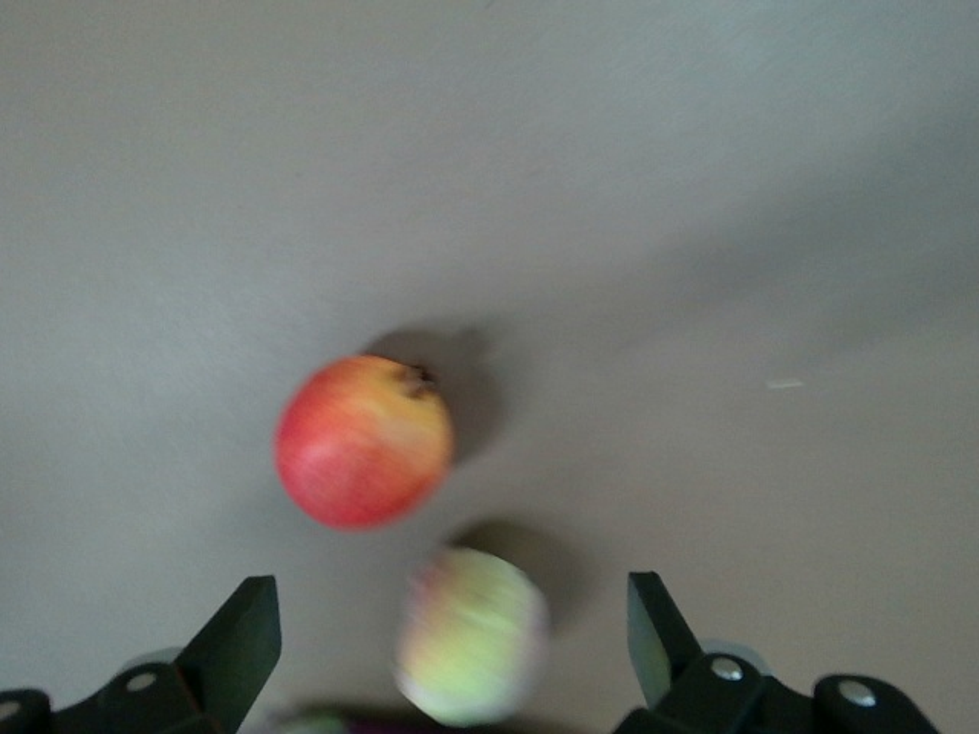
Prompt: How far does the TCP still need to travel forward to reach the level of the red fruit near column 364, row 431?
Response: about 9 cm

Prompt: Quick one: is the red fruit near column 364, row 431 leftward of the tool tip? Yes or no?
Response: yes

